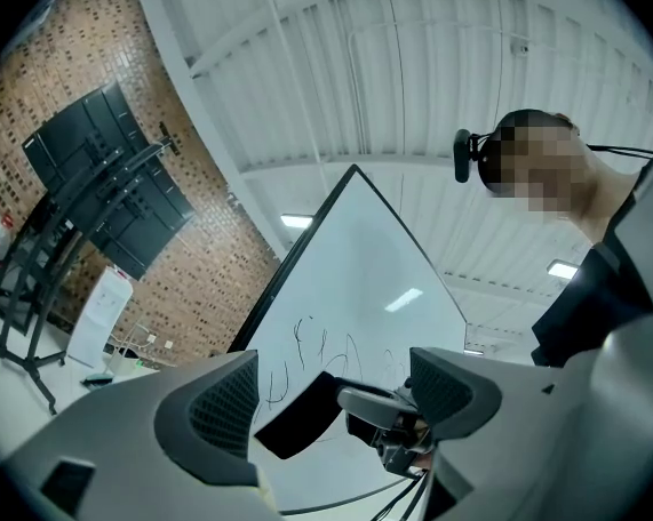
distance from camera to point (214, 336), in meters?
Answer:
2.224 meters
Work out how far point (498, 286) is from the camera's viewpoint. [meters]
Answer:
1.940 meters
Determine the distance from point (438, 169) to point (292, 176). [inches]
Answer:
64.2 inches
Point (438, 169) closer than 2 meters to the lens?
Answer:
yes
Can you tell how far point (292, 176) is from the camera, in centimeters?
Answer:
203.5 centimeters
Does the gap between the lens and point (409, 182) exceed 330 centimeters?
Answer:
no
